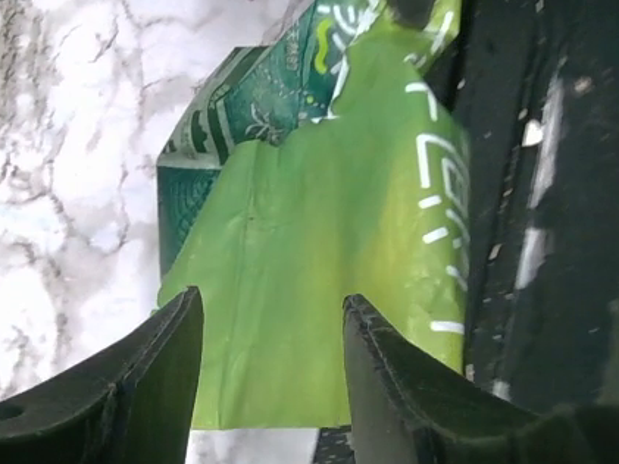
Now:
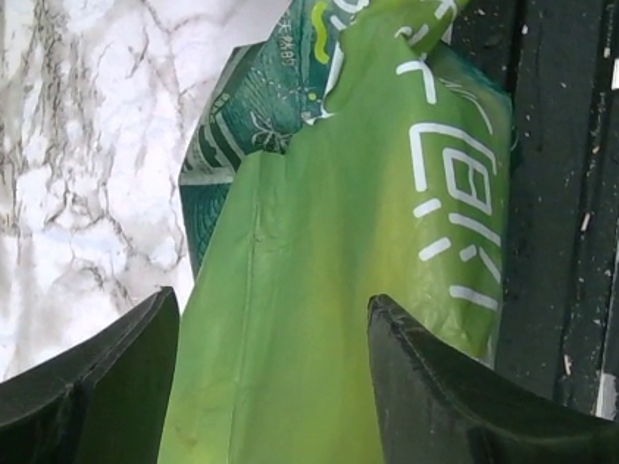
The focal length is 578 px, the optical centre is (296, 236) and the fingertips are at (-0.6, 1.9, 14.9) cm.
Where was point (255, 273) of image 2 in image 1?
[246, 248]
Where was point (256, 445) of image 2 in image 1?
[249, 396]
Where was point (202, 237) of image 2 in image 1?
[183, 214]
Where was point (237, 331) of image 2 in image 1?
[227, 296]
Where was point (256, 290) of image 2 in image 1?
[247, 262]
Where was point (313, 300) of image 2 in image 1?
[310, 272]
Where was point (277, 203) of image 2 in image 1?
[269, 189]
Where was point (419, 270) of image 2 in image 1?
[422, 251]
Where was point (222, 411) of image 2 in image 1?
[212, 367]
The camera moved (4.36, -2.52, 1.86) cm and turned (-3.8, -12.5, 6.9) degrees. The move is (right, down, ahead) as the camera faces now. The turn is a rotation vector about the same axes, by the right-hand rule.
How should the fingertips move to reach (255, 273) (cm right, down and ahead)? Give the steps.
Match in image 1: (246, 248)
Lens distortion: small
With the camera's turn undone = (246, 248) rotated by (3.8, 12.5, -6.9) degrees = (372, 208)
Parallax in x = 372 - 255 = 117 px
Pixels from centre = 372 - 296 = 76 px
Depth = (focal length · move right - pixels from centre · move ahead) / parallax = (578 · 4.36 - 76 · 1.86) / 117 = (2520.08 - 141.36) / 117 = 2378.72 / 117 = 20.3 cm
Right of the camera = (x - centre x) · depth / focal length = (255 - 296) · 20.3 / 578 = -1.4 cm
Down from the camera = (y - centre y) · depth / focal length = (273 - 236) · 20.3 / 578 = 1.3 cm
Offset = (right, down, depth) - fingertips = (-1.4, 1.3, 20.3) - (-0.6, 1.9, 14.9) = (-0.8, -0.6, 5.4) cm
Would the fingertips close on that exact spot? no
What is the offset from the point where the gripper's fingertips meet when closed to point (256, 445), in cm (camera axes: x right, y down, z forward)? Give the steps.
Match in image 1: (249, 396)
Lens distortion: small
With the camera's turn undone = (249, 396) rotated by (3.8, 12.5, -6.9) degrees = (392, 354)
Parallax in x = 392 - 256 = 136 px
Pixels from centre = 392 - 296 = 96 px
Depth = (focal length · move right - pixels from centre · move ahead) / parallax = (578 · 4.36 - 96 · 1.86) / 136 = (2520.08 - 178.56) / 136 = 2341.52 / 136 = 17.2 cm
Right of the camera = (x - centre x) · depth / focal length = (256 - 296) · 17.2 / 578 = -1.2 cm
Down from the camera = (y - centre y) · depth / focal length = (445 - 236) · 17.2 / 578 = 6.2 cm
Offset = (right, down, depth) - fingertips = (-1.2, 6.2, 17.2) - (-0.6, 1.9, 14.9) = (-0.6, 4.3, 2.3) cm
Would the fingertips close on that exact spot? no
